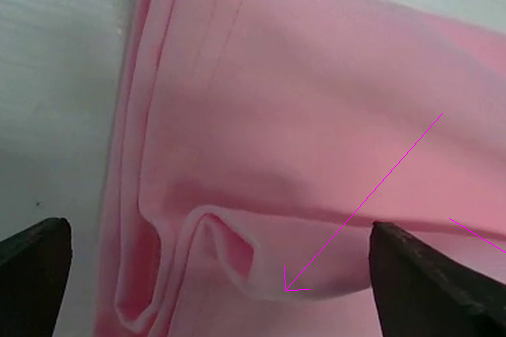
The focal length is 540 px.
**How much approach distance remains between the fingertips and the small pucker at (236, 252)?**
around 5 millimetres

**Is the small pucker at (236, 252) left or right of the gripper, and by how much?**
right 5 millimetres

